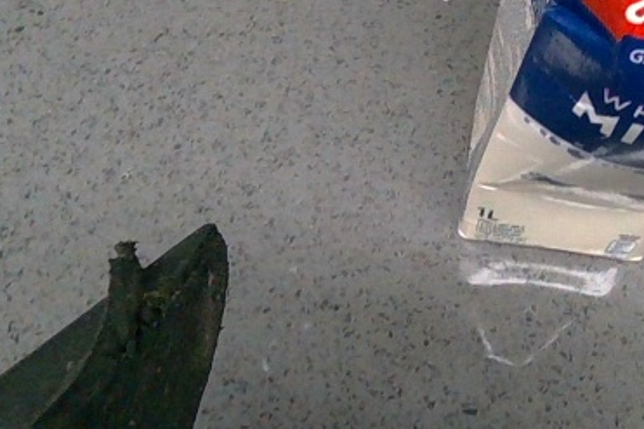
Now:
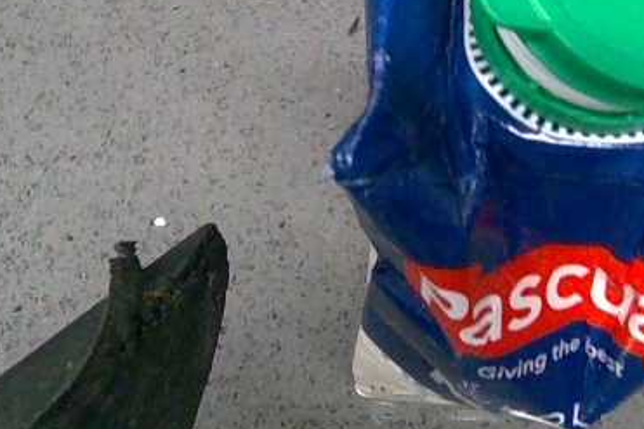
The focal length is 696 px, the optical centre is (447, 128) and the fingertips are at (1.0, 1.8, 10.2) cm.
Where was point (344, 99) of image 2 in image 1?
[452, 5]
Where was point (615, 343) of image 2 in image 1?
out of view
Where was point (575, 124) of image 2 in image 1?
out of view
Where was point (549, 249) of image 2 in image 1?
out of view
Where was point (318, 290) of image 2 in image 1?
[427, 153]
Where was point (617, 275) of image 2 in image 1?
out of view
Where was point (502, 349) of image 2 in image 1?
out of view
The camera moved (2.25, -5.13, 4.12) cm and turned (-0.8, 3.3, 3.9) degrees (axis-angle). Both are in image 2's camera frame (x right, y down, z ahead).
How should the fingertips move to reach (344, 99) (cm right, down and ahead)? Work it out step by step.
Match in image 1: (452, 5)
Lens distortion: small
Without the rotation = (452, 5) rotated by (0.8, -3.3, -3.9) degrees = (403, -4)
Parallax in y = -4 - 99 = -103 px
Pixels from centre = -4 - 128 = -132 px
Depth = (focal length × move down - pixels from centre × move ahead) / parallax = (696 × (-5.13) - (-132) × 4.12) / (-103) = (-3570.48 - (-543.84)) / (-103) = -3026.64 / (-103) = 29.4 cm
Right of the camera = (x - centre x) × depth / focal length = (344 - 447) × 29.4 / 696 = -4.4 cm
Down from the camera = (y - centre y) × depth / focal length = (99 - 128) × 29.4 / 696 = -1.2 cm
Offset = (right, down, depth) - fingertips = (-4.4, -1.2, 29.4) - (1.0, 1.8, 10.2) = (-5.4, -3.0, 19.2) cm
Between the fingers? no
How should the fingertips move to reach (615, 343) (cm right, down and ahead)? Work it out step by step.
Match in image 1: out of view, so can't triangulate
Estimated depth ≈ 9.7 cm
Right of the camera = (x - centre x) × depth / focal length = (615 - 447) × 9.7 / 696 = 2.3 cm
Down from the camera = (y - centre y) × depth / focal length = (343 - 128) × 9.7 / 696 = 3.0 cm
Offset = (right, down, depth) - fingertips = (2.3, 3.0, 9.7) - (1.0, 1.8, 10.2) = (1.3, 1.2, -0.5) cm
Between the fingers? yes
